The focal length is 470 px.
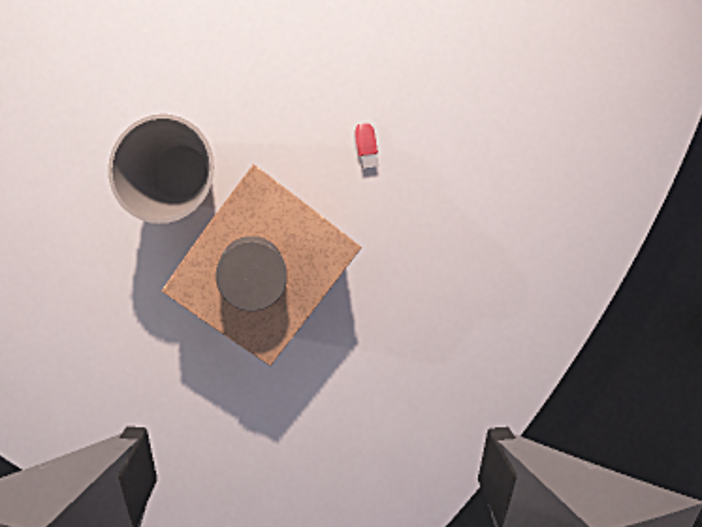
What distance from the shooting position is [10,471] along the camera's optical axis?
3.377 ft

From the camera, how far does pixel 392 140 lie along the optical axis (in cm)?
41.6

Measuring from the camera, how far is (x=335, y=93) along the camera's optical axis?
0.399m

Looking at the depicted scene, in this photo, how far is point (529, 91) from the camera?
43.6cm

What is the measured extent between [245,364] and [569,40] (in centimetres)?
47.3

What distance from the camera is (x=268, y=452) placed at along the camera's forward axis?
0.443m

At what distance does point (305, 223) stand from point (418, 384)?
0.740ft

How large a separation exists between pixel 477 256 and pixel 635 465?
1.649m

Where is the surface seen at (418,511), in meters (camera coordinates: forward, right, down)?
(0.493, 0.081, 0.286)

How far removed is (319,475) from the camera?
45.8cm

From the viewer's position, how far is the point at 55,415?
0.391 metres

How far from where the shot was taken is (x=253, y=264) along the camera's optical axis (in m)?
0.294

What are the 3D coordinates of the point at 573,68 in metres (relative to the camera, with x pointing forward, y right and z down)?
(0.442, 0.240, -0.209)
